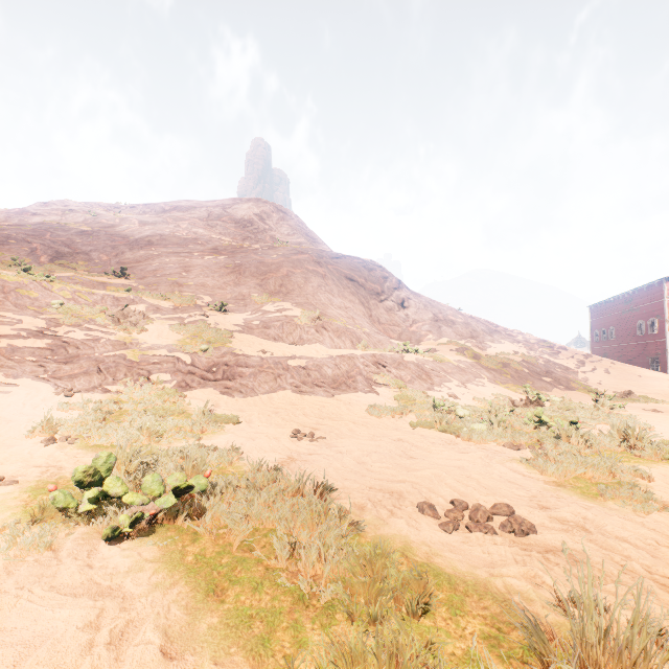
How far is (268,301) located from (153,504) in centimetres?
1430

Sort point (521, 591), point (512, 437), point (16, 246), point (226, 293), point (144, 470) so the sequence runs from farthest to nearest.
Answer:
point (16, 246)
point (226, 293)
point (512, 437)
point (144, 470)
point (521, 591)

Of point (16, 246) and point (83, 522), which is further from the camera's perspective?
point (16, 246)

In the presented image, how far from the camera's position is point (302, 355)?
1073 centimetres

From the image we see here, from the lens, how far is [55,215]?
27.3 m

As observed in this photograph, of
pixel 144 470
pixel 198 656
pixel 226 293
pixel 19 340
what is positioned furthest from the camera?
pixel 226 293

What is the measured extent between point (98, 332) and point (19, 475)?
7082 mm

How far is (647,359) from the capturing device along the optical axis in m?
35.6

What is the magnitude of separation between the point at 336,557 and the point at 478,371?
14819 mm

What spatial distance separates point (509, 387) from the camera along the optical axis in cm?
1488

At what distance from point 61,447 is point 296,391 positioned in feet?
17.3

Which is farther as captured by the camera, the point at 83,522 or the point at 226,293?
the point at 226,293

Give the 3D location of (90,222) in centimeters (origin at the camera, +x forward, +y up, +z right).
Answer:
(2686, 902, -1960)

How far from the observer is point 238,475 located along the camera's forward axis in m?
3.70

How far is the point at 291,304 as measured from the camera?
16.4 m

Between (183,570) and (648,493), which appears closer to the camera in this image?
(183,570)

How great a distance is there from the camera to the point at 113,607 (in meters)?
1.70

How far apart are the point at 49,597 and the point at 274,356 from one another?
8.35 metres

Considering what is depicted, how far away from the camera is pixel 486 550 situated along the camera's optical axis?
7.79 feet

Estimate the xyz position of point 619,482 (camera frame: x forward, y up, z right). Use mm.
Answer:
(3955, -1749, 3368)

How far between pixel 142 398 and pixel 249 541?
617 centimetres

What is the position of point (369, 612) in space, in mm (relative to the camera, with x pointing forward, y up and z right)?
(1640, -1360, 172)

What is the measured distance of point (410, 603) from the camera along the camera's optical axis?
1713 mm
